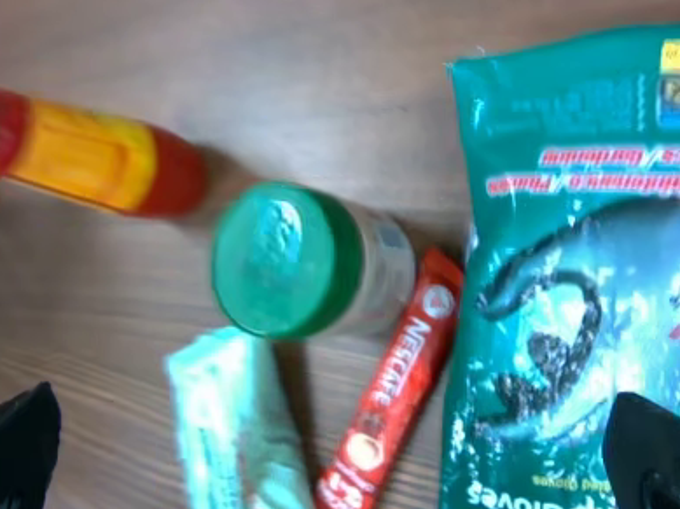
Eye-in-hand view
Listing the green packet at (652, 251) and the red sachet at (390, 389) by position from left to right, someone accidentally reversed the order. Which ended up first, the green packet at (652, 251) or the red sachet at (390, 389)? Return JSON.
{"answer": "the green packet"}
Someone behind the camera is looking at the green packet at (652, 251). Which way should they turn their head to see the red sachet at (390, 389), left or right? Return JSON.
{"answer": "left"}
